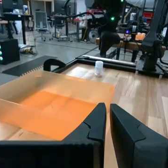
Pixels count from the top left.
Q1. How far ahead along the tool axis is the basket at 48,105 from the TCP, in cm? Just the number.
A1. 28.3

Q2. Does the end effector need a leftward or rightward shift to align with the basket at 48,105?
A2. left

